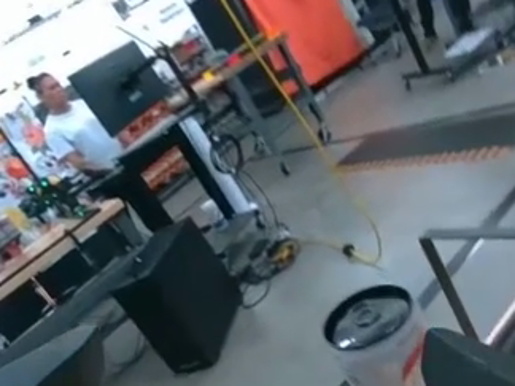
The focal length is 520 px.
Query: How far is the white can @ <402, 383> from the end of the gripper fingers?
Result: about 196 mm
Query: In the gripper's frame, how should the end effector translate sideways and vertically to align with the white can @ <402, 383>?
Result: 89 mm to the right and 102 mm down
